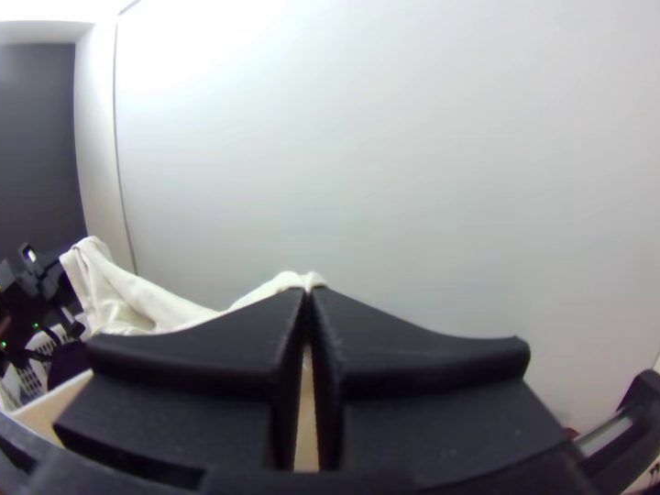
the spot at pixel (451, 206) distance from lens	0.577 m
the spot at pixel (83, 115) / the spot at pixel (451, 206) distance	1.631 m
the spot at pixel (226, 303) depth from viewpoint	0.946 m
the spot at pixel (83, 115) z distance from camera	1.094 m
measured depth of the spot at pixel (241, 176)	0.765 m
